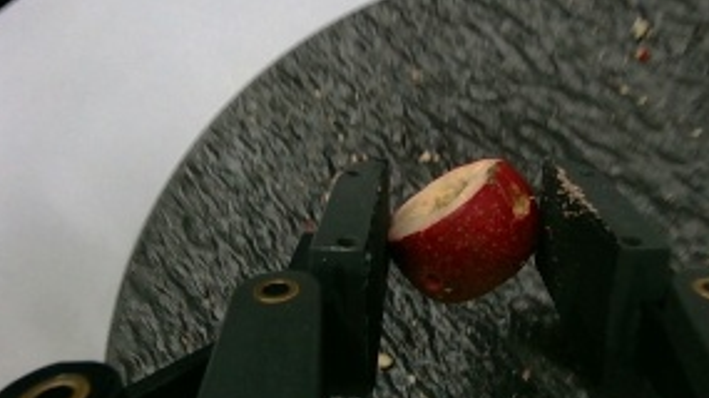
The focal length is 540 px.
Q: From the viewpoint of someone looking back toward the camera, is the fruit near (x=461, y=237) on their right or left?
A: Left
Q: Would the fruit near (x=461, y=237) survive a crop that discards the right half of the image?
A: No
